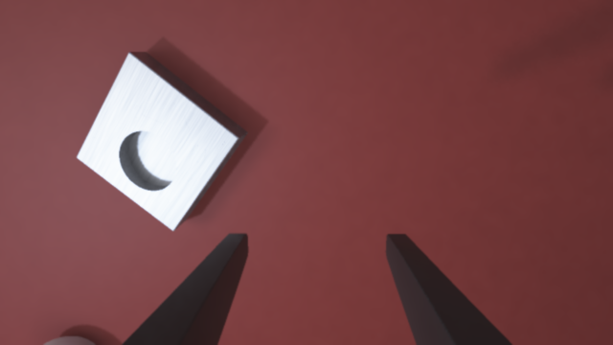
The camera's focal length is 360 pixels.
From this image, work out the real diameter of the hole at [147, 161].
0.037 m
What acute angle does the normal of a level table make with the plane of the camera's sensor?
69 degrees
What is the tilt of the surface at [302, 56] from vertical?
90 degrees
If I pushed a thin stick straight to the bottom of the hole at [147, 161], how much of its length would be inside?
0.009 m
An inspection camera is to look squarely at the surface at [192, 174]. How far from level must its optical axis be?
90 degrees
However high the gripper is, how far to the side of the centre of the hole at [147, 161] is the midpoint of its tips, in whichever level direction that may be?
0.112 m
